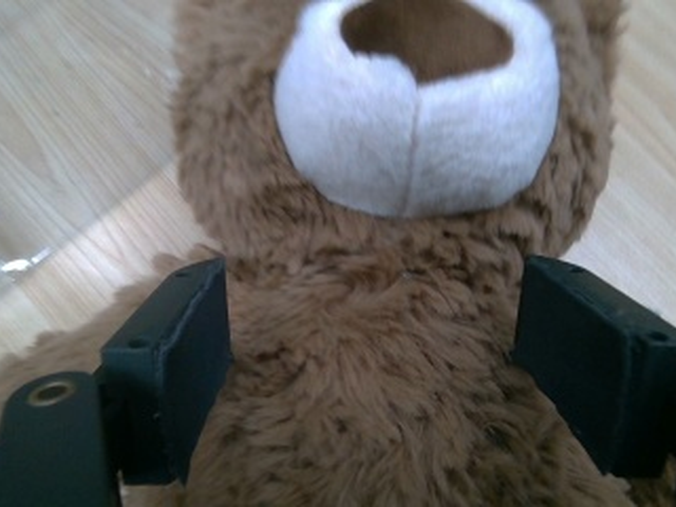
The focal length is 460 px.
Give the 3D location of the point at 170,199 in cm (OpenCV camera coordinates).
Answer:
(-7.4, -2.4, 20.3)

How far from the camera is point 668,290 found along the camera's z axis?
0.677ft

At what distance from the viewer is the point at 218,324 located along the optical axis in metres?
0.092

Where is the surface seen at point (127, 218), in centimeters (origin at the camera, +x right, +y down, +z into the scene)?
(-9.2, -1.5, 20.0)

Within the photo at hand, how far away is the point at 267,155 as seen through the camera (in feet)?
0.416

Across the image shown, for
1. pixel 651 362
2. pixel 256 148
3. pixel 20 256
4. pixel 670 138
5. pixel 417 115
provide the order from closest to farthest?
pixel 651 362 < pixel 417 115 < pixel 256 148 < pixel 20 256 < pixel 670 138

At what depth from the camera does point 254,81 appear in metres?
0.104

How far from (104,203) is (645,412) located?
20.5 cm

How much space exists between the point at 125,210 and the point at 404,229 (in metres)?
0.141

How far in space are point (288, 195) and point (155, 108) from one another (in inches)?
5.23

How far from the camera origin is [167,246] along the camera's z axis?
0.199 meters

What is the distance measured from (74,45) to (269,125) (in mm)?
155

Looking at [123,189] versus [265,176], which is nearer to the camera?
[265,176]

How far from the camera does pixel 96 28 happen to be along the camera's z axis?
8.63 inches

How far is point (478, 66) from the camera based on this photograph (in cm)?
9.9

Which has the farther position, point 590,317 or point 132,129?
point 132,129

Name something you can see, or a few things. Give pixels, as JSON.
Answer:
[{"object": "plush", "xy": [385, 404]}]

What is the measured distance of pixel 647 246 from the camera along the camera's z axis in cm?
21.0
